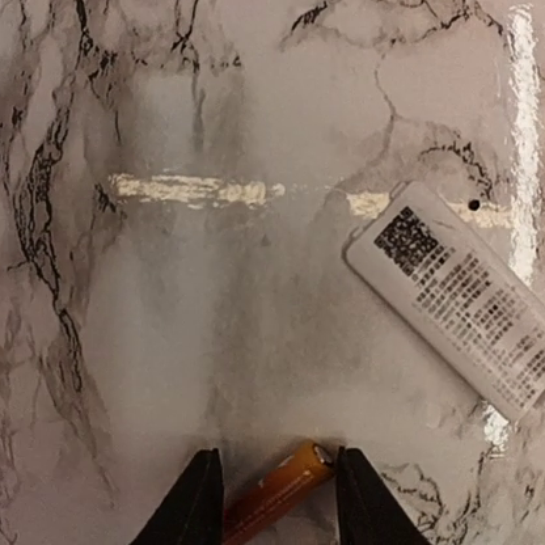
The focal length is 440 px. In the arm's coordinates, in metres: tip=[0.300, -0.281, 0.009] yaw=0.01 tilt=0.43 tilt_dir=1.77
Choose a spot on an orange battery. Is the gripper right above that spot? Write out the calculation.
Orange battery: at (279, 485)
Where the gripper would land: (278, 469)
Error right in the image ≈ 0.000 m
Error up in the image ≈ -0.002 m
Image right, in the arm's axes = (cos(yaw), sin(yaw)) = (cos(0.01), sin(0.01)) = (1.000, 0.010)
Image up, in the arm's axes = (-sin(yaw), cos(yaw)) = (-0.010, 1.000)
Move = error right × image right + error up × image up = 0.000 × (1.000, 0.010) + (-0.002) × (-0.010, 1.000) = (0.000, -0.002) m
Goal = tip + move = (0.300, -0.281) + (0.000, -0.002) = (0.300, -0.283) m
Length of the move = √(0.000² + (-0.002)²) = 0.002 m
Lined up (within 0.02 m)? 0.002 < 0.02, so yes
